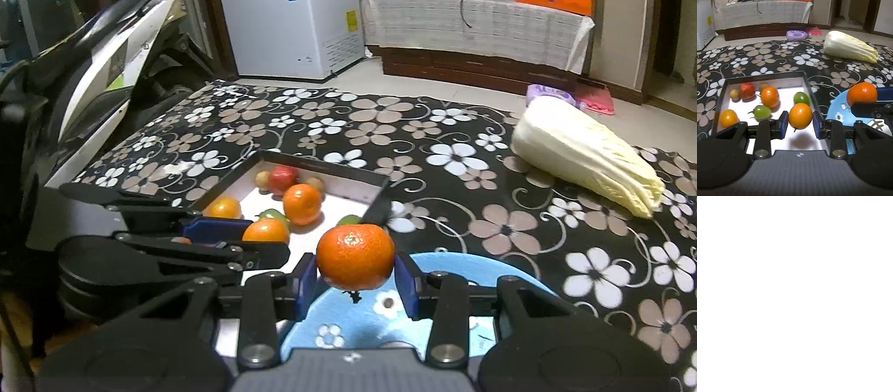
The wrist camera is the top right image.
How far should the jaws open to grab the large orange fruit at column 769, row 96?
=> I'd say 3.4 cm.
